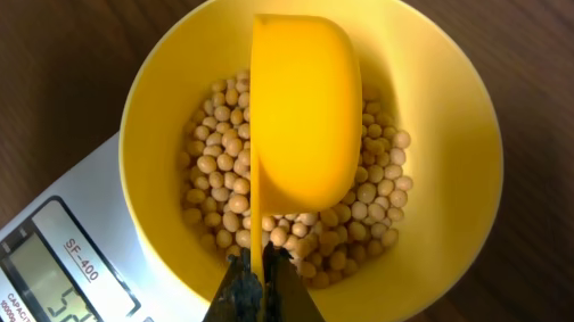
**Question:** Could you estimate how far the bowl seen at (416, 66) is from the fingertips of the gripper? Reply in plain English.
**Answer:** Measured at the fingertips, my distance to the bowl seen at (416, 66) is 100mm.

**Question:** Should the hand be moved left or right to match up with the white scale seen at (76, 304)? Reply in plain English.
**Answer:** To reach the white scale seen at (76, 304), the hand has to go left.

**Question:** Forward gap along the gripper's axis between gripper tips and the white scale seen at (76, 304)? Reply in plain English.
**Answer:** In the pointing direction, the distance still to close between the jaws and the white scale seen at (76, 304) is 50mm.

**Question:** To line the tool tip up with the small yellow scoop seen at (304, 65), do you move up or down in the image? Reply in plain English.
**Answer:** To line up on the small yellow scoop seen at (304, 65), the camera view shows the gripper should go up.

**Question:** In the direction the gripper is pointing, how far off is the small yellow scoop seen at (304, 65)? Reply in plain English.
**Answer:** Along the gripper's pointing direction, the small yellow scoop seen at (304, 65) lies ahead of the fingertips by 23mm.

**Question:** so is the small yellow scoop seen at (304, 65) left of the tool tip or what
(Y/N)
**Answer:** N

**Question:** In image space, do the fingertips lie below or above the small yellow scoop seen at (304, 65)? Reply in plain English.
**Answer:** In the camera image, the fingertips are below the small yellow scoop seen at (304, 65).

